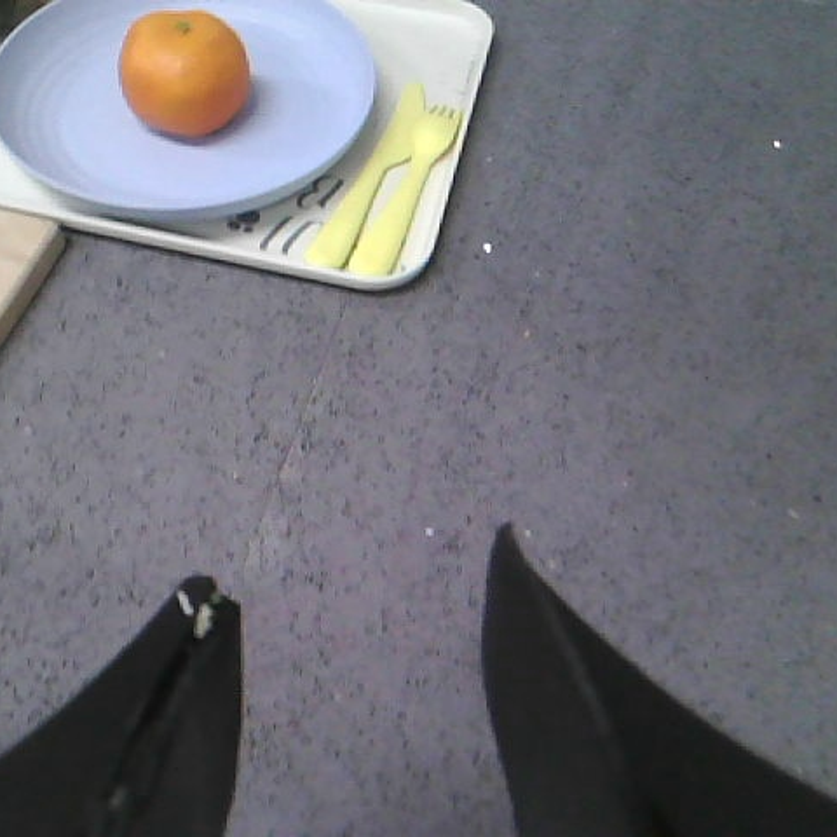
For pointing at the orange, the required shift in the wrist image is up.
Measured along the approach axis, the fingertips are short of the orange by 398 mm.
